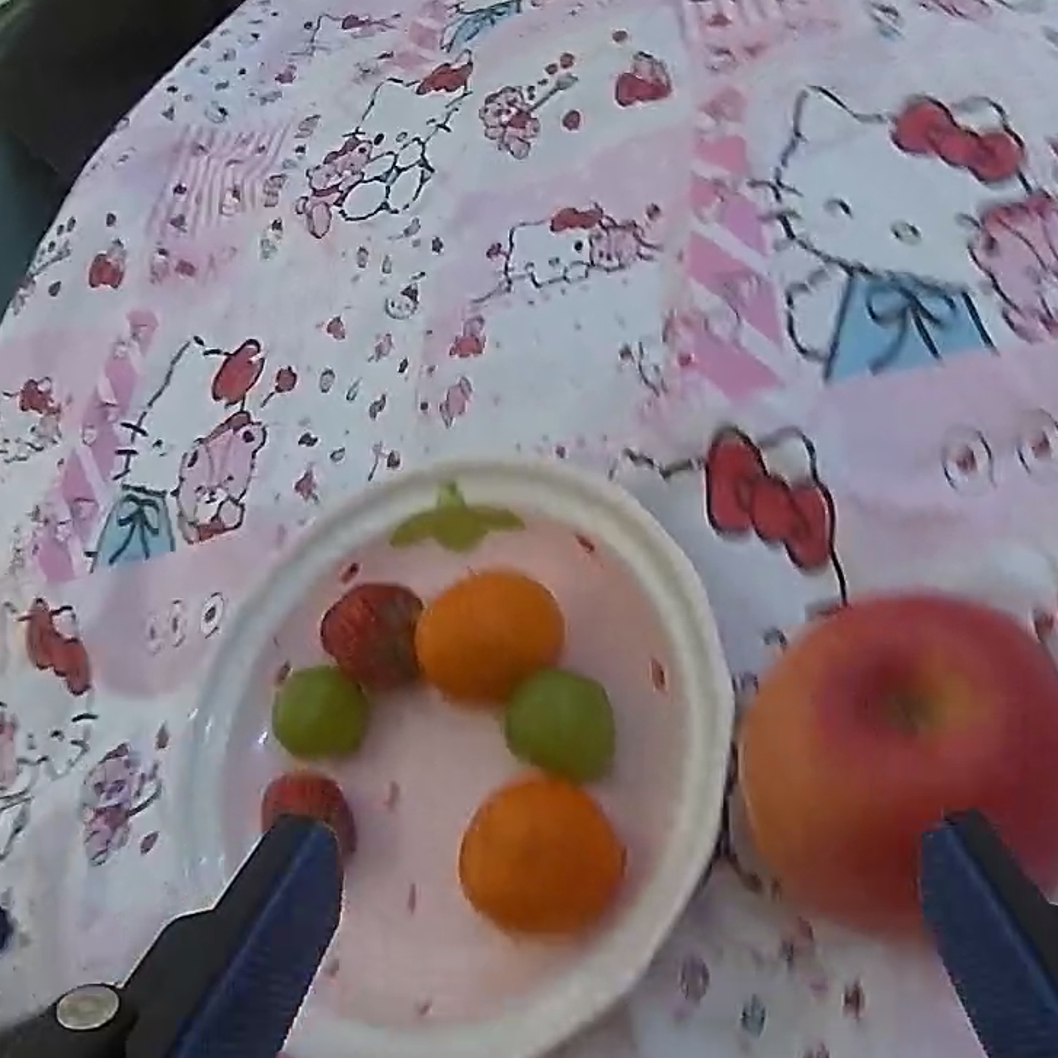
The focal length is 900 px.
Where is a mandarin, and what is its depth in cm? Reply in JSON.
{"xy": [539, 865], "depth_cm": 21.6}
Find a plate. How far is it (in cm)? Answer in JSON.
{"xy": [427, 996], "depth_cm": 24.0}
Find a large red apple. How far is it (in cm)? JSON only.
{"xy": [903, 713], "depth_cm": 17.1}
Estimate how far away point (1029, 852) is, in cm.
16.4
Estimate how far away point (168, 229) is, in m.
0.45
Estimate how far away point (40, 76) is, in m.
0.51
